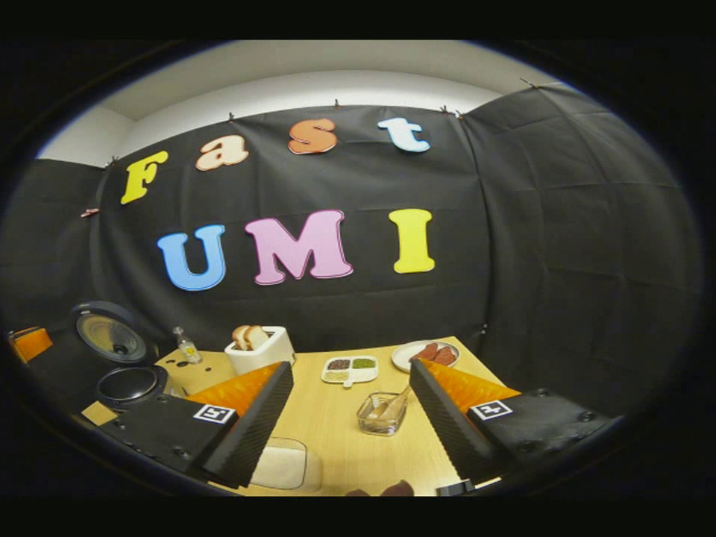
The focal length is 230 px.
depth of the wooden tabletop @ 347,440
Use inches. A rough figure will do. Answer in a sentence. The z-distance from the camera to the wooden tabletop @ 347,440 is 12 in.
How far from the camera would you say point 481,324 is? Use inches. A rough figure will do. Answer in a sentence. Point 481,324 appears at a camera distance of 34 in.
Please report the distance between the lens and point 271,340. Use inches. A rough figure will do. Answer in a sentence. Point 271,340 is at a depth of 22 in.
